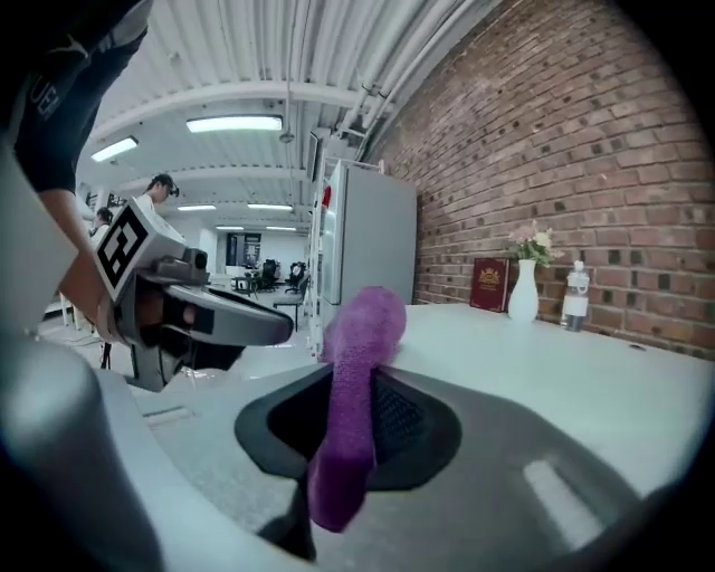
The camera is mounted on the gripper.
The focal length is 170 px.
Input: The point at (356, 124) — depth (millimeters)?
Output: About 1526 millimeters.
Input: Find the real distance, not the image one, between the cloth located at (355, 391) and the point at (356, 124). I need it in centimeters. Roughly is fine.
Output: About 235 centimeters.
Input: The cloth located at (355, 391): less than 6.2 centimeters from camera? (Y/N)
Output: N.
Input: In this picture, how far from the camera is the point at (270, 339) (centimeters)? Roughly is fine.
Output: About 13 centimeters.
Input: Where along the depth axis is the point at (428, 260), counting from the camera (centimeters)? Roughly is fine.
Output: About 104 centimeters.
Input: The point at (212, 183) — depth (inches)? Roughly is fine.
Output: About 118 inches.
